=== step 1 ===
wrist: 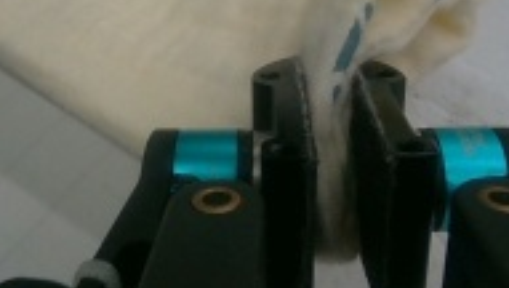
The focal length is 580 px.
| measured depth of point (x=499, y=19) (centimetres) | 17.9 |
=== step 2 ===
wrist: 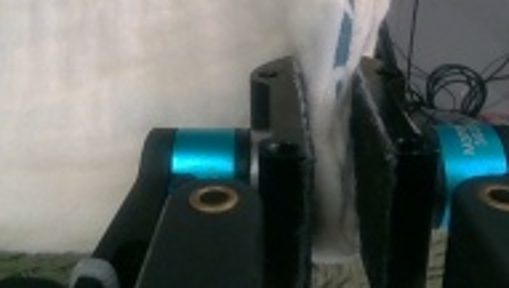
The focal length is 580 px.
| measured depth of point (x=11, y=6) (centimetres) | 10.8 |
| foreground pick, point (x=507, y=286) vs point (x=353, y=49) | point (x=507, y=286) |
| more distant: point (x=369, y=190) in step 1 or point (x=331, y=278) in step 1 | point (x=331, y=278) in step 1 |
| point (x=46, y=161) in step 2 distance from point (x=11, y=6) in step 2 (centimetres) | 3.1 |
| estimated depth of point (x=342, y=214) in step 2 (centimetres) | 8.4 |
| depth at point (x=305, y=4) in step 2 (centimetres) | 9.0 |
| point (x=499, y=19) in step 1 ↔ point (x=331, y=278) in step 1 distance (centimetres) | 10.0 |
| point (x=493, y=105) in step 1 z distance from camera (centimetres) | 16.1 |
